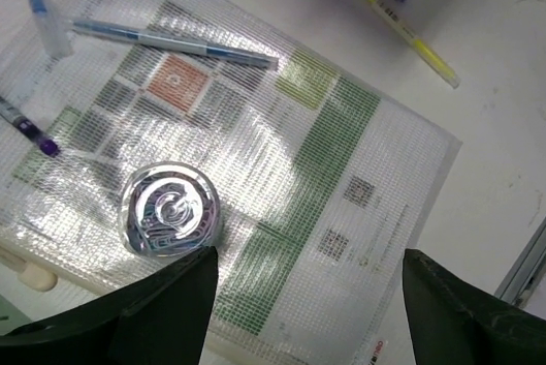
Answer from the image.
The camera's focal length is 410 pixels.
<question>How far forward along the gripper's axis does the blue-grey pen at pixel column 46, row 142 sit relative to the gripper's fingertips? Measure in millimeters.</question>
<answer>122 mm</answer>
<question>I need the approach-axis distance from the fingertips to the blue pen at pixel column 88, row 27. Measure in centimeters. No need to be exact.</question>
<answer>21 cm</answer>
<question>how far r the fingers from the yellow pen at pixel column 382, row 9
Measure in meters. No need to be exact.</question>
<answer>0.28 m</answer>
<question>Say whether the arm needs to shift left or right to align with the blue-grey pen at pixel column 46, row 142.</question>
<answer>left</answer>
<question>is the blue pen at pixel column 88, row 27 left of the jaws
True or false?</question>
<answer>true</answer>
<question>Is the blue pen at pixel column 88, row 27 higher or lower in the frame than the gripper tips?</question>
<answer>higher</answer>
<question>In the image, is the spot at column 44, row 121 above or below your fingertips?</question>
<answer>above</answer>
